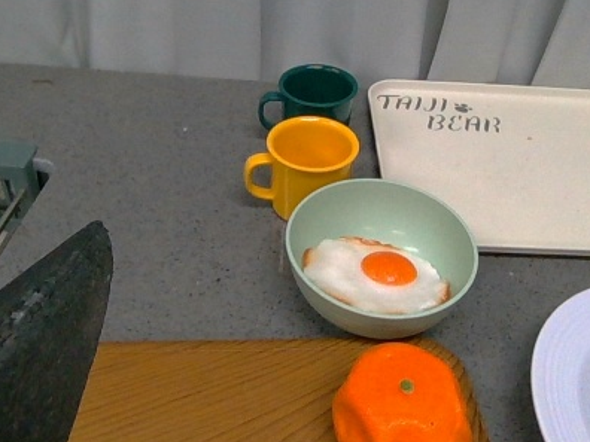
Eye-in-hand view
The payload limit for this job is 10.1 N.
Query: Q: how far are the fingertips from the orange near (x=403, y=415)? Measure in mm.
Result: I'd put it at 237 mm.
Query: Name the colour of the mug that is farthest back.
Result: The mug farthest back is dark green.
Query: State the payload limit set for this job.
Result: The payload limit for this job is 10.1 N.
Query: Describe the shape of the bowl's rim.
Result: Round
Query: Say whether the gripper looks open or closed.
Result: The gripper looks open.
